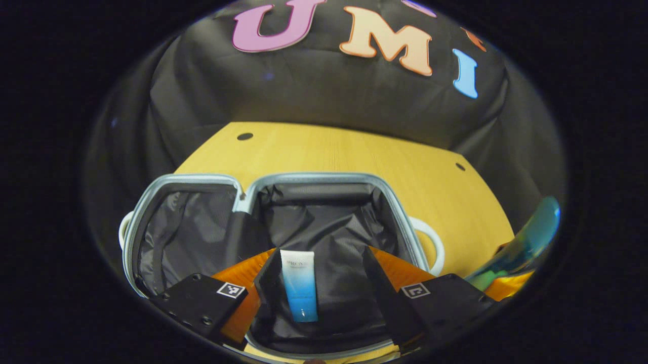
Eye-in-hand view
**Would you say the open pale-blue suitcase near <324, 178> is behind the point at <265, 74>, depth-wise, from the camera's view? (yes/no)**
no

**Would you say the point at <312, 187> is behind the point at <380, 297>, depth-wise, from the camera's view? (yes/no)**
yes

**Would you say the point at <426, 168> is behind the point at <206, 176>, depth-wise, from the camera's view? (yes/no)**
yes

**If I'm looking through this camera, how far away is the point at <200, 123>? (Unit: centimetres)**
50.1 centimeters

**Report the depth value at the point at <448, 169>. (Unit: centimetres)**
47.9 centimeters

**Can you estimate how far the point at <312, 187> is from the open pale-blue suitcase near <324, 178>? (Unit: centimetres)**
2.6 centimeters

